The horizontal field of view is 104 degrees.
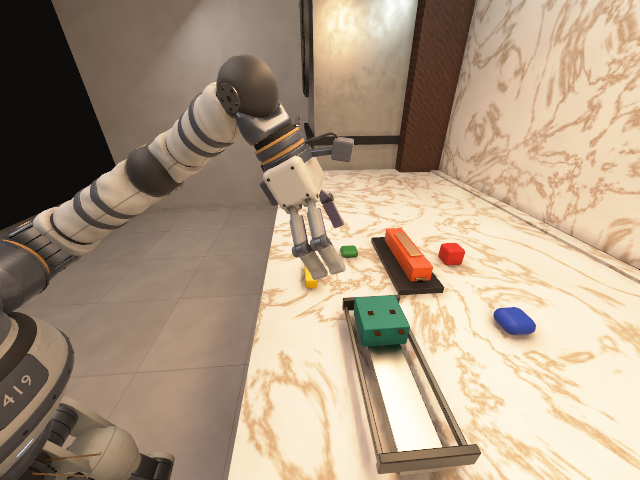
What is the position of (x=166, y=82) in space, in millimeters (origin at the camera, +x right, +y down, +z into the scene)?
(-1741, -1787, 2861)

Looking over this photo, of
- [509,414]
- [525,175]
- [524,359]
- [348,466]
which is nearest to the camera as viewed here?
[348,466]

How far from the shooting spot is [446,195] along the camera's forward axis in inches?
48.12

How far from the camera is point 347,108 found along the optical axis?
59.05 inches

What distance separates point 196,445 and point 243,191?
2943 mm

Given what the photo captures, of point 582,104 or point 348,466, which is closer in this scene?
point 348,466

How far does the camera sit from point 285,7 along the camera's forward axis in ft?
8.630

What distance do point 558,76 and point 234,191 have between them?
3339 millimetres

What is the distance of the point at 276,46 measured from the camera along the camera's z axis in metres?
2.781

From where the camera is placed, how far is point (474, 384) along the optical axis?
16.19 inches

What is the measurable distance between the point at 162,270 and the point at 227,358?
123.7 cm

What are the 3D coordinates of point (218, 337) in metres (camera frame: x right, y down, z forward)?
(-0.650, 0.625, 1.616)

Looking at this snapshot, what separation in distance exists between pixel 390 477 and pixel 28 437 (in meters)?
0.550

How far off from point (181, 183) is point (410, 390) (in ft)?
1.695

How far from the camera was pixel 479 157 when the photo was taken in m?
1.246

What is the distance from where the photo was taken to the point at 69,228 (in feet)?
1.490

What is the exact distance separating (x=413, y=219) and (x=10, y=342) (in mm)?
1054

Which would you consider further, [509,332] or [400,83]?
[400,83]

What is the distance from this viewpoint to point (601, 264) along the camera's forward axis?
707mm

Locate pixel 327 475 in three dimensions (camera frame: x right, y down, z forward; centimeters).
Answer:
(0.9, 29.2, 31.2)

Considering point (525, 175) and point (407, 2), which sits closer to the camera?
point (525, 175)

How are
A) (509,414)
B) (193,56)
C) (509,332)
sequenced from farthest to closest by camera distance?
(193,56) → (509,332) → (509,414)

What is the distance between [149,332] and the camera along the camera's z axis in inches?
65.10
